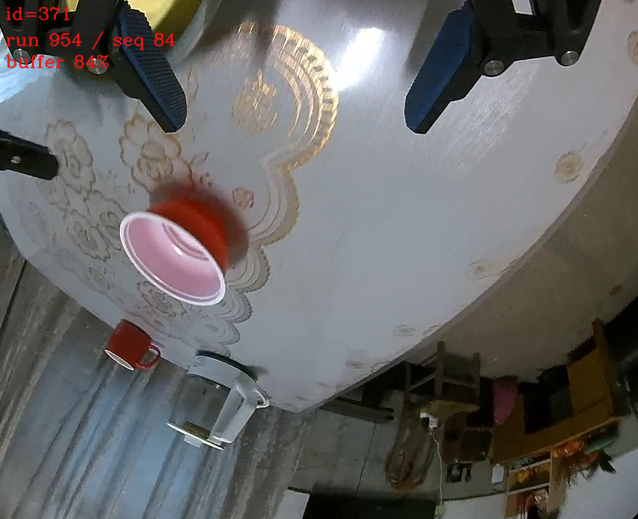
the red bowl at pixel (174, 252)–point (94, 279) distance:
0.3 m
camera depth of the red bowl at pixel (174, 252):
0.3 m
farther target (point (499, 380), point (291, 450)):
point (499, 380)
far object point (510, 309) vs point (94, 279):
point (510, 309)
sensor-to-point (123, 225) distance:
0.2 m
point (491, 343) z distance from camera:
1.7 m
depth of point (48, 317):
1.2 m
